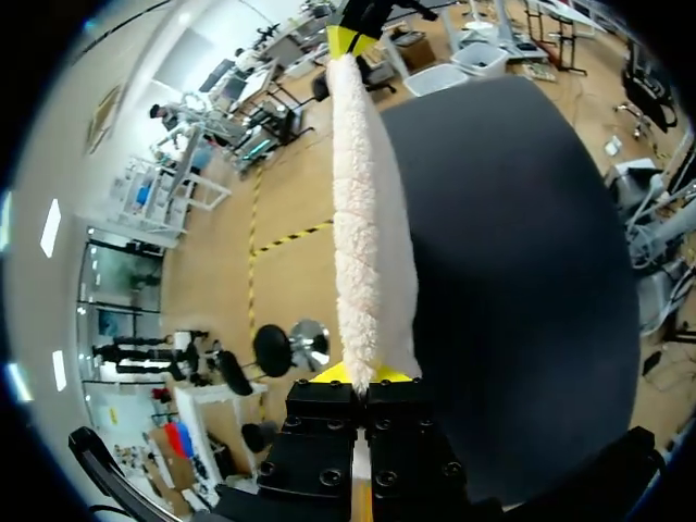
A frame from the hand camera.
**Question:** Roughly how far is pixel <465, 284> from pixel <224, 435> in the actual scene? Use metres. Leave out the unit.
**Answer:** 2.98

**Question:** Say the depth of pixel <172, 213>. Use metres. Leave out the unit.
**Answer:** 2.87

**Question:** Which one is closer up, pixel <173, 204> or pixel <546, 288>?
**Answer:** pixel <546, 288>

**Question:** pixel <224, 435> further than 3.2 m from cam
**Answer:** no

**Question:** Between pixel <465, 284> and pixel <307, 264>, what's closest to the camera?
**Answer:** pixel <465, 284>

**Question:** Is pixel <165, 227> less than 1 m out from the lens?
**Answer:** no

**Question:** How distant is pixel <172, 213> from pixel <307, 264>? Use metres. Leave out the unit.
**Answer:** 3.16

